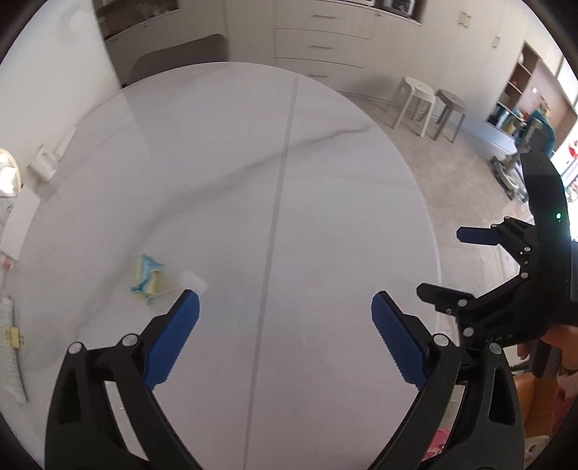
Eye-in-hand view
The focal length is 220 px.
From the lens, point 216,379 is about 21 centimetres away.
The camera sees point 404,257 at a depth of 28 centimetres.
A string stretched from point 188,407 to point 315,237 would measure 28 centimetres.
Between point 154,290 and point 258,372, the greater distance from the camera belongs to point 154,290.
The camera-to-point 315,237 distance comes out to 29 centimetres.
